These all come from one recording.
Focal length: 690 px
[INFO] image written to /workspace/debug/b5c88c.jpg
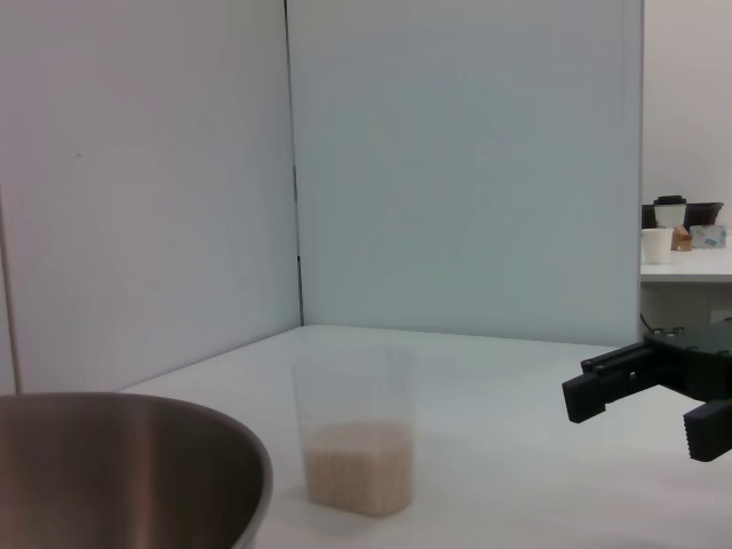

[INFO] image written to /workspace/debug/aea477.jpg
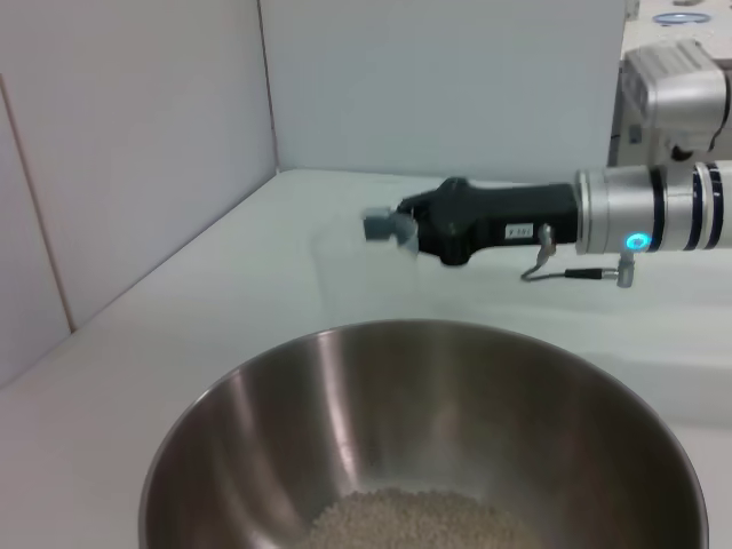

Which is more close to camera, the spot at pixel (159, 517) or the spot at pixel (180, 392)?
the spot at pixel (159, 517)
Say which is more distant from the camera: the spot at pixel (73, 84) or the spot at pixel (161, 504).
the spot at pixel (73, 84)
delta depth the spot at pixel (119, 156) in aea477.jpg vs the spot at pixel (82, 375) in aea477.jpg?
about 0.084 metres
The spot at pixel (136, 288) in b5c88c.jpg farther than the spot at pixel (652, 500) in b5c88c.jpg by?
about 0.266 metres
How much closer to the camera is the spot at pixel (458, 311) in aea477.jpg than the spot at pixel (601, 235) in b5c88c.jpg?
0.153 metres
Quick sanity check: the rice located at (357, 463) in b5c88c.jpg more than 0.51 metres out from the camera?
no
